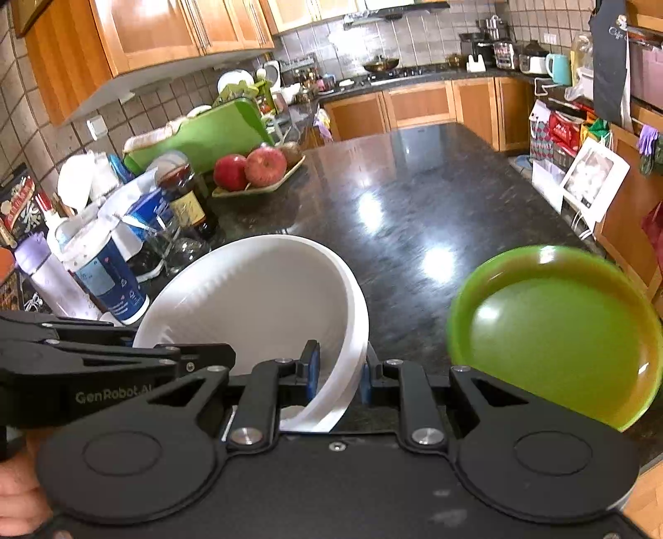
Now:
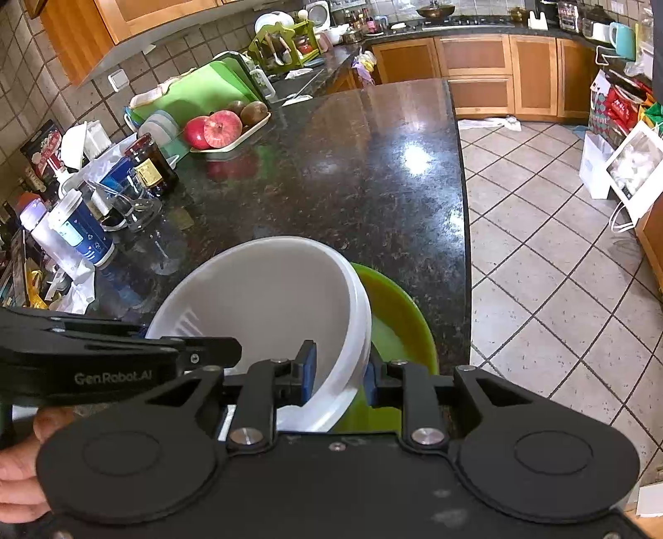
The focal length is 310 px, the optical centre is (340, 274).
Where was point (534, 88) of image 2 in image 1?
[476, 128]
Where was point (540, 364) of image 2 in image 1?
hidden
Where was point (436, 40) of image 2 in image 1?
[385, 93]
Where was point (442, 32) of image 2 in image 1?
[390, 85]
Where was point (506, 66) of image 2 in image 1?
[450, 111]
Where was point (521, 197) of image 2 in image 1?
hidden
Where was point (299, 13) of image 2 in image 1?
[258, 73]
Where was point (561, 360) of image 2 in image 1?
hidden
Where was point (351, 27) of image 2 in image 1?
[303, 87]
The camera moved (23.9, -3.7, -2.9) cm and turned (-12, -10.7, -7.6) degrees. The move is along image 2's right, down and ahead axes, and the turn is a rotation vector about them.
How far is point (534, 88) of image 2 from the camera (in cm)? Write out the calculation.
Match in image 1: (476, 128)
Lens distortion: too large to triangulate
Depth by eye ≈ 189.5 cm
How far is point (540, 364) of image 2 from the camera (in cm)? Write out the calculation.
Match in image 1: hidden, so can't triangulate
Depth by eye ≈ 104.0 cm
